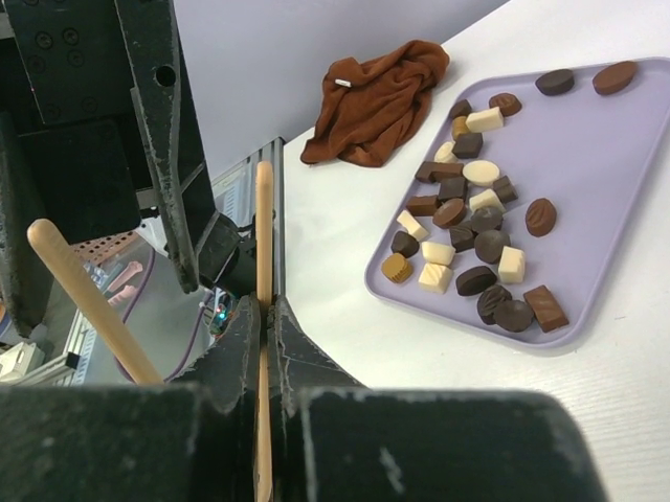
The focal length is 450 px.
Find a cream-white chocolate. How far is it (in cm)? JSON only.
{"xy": [437, 251], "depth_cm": 45.2}
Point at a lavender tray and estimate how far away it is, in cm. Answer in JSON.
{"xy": [573, 149], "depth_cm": 43.7}
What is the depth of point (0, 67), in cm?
17.0
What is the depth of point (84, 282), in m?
0.13
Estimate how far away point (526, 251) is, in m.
0.41
